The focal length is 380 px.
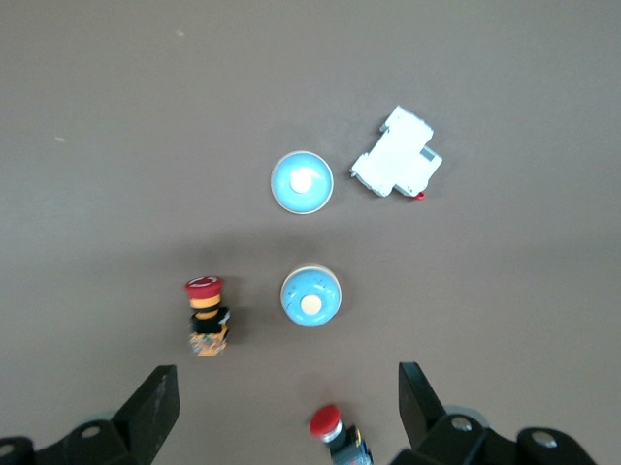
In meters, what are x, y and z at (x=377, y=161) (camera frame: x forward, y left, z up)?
(0.358, -0.062, 0.069)

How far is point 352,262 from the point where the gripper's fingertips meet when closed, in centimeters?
24.8

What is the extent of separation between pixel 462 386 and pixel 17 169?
540mm

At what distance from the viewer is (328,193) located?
37.0 centimetres

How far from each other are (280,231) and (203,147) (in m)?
0.119

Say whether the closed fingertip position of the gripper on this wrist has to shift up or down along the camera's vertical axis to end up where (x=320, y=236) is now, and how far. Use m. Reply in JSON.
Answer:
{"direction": "up", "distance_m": 0.057}

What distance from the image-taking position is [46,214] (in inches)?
15.86

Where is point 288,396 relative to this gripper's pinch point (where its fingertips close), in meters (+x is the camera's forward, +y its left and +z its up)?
(0.261, 0.017, -0.125)

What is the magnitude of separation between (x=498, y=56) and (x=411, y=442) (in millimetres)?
383

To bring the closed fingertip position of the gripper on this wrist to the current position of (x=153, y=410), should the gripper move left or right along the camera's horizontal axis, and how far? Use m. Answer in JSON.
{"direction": "left", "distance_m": 0.043}

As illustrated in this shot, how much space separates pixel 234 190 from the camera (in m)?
0.397

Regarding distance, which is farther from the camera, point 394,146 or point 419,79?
point 419,79

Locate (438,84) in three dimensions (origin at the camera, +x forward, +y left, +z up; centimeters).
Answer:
(37.9, -12.7, 15.2)

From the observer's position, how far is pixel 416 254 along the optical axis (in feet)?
1.317

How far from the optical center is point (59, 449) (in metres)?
0.101

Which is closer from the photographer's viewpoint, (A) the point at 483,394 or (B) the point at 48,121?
(B) the point at 48,121

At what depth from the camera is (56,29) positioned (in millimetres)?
379

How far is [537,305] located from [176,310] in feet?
1.297

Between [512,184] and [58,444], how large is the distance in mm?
415

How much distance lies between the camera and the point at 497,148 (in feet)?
1.265

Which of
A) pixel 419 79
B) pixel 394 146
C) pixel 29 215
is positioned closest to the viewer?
pixel 394 146

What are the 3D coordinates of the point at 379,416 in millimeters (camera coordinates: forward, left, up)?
(425, -76, -208)

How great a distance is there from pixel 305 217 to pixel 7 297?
13.57 inches

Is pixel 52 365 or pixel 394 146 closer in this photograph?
pixel 394 146

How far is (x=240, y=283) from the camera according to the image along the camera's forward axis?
1.344ft

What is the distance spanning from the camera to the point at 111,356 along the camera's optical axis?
1.383 ft

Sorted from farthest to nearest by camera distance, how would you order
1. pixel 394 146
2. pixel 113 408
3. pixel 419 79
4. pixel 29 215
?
pixel 113 408 → pixel 29 215 → pixel 419 79 → pixel 394 146
